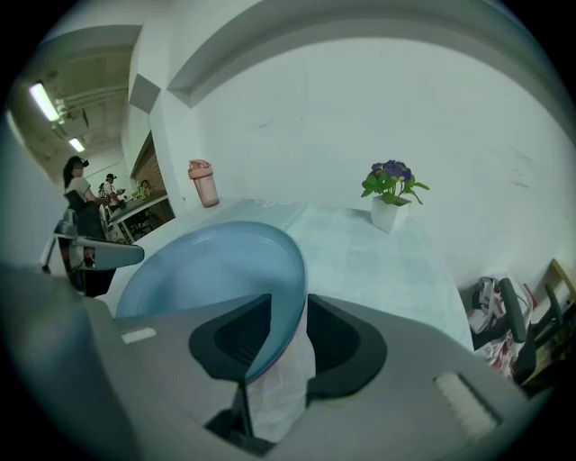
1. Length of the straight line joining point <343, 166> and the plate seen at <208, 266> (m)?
0.468m
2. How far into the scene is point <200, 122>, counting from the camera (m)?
0.601m
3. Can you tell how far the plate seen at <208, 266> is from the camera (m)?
0.185m
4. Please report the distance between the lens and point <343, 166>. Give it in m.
0.419m
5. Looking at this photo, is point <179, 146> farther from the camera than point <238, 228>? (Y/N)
Y
